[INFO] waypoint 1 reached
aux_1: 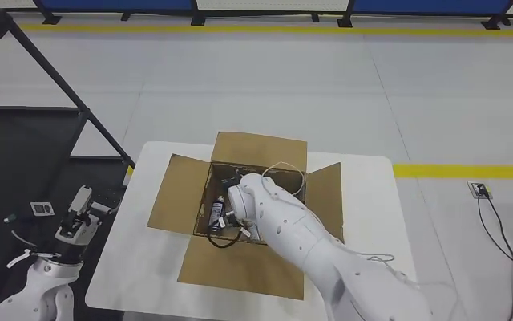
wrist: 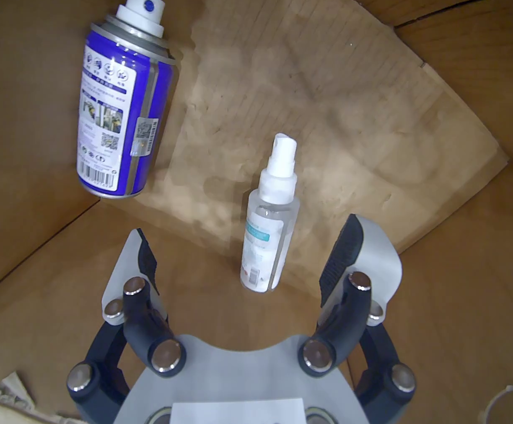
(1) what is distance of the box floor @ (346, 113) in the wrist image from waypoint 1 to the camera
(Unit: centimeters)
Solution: about 14.4 cm
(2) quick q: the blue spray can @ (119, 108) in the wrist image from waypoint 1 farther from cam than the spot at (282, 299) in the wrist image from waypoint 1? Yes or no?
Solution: no
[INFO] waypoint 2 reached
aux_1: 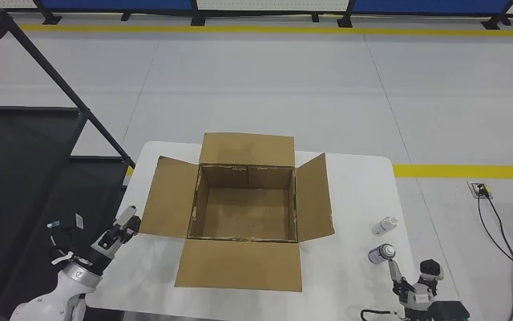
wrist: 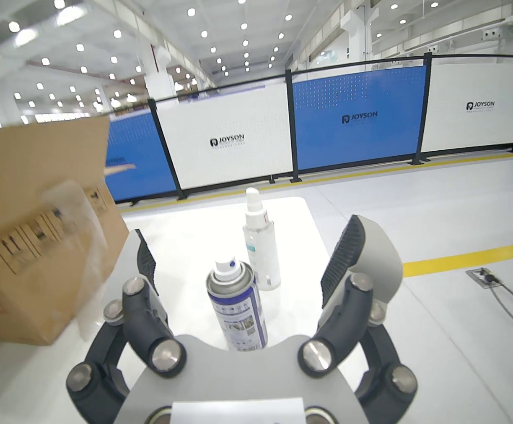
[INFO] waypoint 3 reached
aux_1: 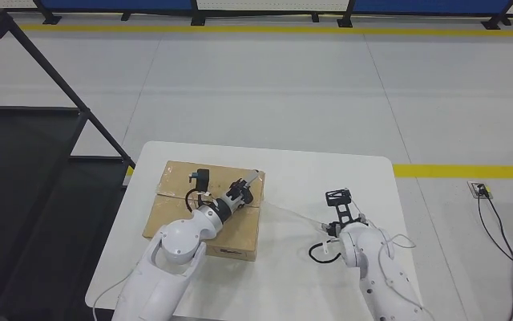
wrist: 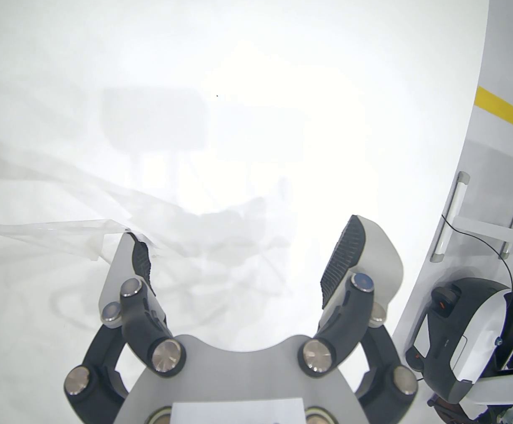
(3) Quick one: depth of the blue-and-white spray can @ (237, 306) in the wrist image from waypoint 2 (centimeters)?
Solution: about 16.6 cm
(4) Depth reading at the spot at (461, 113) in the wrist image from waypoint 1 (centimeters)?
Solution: about 13.8 cm
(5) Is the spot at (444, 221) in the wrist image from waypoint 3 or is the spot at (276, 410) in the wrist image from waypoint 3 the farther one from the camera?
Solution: the spot at (444, 221) in the wrist image from waypoint 3
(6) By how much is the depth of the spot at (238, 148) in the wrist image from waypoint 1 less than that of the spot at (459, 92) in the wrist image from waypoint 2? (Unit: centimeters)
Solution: 189.0 cm
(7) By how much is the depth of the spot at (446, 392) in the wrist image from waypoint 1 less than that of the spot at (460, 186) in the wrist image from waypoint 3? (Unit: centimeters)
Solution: 80.2 cm
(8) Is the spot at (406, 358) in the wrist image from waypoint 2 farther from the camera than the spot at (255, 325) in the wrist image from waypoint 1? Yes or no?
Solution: yes
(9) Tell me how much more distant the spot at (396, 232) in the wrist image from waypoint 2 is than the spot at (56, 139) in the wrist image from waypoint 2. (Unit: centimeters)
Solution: about 106.4 cm
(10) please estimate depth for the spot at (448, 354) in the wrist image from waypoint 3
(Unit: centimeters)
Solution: about 88.0 cm
